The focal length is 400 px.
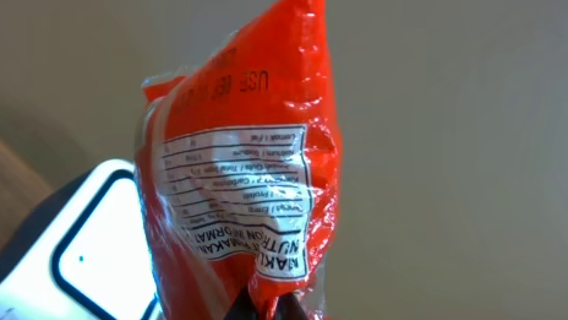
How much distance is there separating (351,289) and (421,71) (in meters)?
0.231

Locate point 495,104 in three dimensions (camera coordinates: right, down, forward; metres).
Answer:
(0.159, -0.042, 0.305)

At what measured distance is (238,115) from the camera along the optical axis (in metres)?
0.088

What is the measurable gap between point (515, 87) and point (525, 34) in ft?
0.127

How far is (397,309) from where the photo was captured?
431 millimetres

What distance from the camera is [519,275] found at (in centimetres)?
41.0

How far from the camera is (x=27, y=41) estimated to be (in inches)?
10.04

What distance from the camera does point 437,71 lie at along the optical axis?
28.9 centimetres

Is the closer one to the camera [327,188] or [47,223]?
[327,188]

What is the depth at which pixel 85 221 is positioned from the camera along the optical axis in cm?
21.4

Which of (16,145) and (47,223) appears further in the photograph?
(16,145)

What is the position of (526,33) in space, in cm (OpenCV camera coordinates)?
(16.6, -8.7, 27.8)

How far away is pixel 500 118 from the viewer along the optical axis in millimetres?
312

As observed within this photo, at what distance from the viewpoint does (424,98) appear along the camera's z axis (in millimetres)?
299

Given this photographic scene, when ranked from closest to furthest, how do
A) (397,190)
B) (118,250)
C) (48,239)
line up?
(48,239) → (118,250) → (397,190)

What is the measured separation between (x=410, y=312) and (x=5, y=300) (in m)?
0.384

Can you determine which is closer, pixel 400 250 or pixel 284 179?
pixel 284 179

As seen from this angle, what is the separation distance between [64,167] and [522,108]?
0.356 metres

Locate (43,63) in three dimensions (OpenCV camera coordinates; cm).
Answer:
(-16.5, -6.6, 26.3)

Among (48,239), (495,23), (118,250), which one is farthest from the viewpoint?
(495,23)

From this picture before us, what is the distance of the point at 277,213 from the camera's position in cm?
8.5

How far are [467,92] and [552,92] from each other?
0.213 feet

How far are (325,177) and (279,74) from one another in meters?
0.025
